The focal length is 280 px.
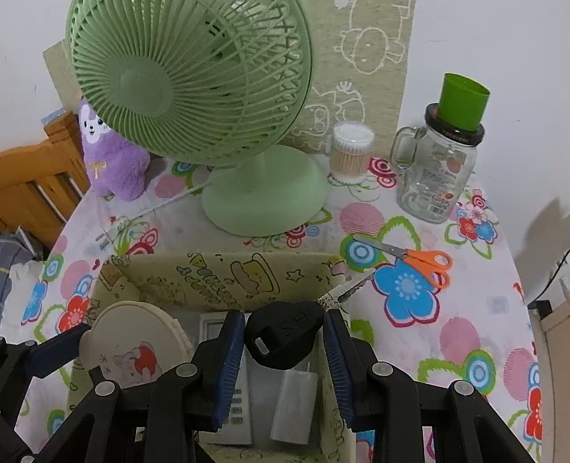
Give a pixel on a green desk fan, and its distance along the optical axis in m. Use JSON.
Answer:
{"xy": [192, 77], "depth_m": 0.141}

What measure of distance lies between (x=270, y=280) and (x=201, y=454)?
0.474 ft

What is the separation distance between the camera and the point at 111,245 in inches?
13.32

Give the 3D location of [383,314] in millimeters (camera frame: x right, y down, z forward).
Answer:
(100, 83, 259)

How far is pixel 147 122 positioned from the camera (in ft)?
0.585

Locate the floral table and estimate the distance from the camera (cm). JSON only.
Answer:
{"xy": [464, 344], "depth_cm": 22.6}

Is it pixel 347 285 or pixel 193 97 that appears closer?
pixel 347 285

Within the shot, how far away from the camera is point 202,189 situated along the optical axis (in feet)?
1.286

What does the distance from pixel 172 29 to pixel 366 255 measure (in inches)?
11.19

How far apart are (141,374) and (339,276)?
0.139m

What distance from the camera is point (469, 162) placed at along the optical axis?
0.248 m

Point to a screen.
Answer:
(213, 326)

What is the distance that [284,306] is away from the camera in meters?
0.126

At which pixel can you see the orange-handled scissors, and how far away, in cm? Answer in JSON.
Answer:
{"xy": [424, 264], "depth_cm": 29.2}

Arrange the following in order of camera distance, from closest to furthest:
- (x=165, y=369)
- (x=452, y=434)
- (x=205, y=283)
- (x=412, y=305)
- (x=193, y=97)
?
(x=452, y=434) < (x=165, y=369) < (x=193, y=97) < (x=205, y=283) < (x=412, y=305)

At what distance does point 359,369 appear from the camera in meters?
0.077

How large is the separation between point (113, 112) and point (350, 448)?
284 millimetres

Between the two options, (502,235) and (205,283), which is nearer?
(205,283)

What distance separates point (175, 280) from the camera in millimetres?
211

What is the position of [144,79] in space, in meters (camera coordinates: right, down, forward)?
(-0.091, -0.101, 0.142)

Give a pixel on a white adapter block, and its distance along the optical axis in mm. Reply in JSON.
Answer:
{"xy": [292, 402], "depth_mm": 169}

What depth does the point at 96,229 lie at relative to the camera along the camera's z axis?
0.362m
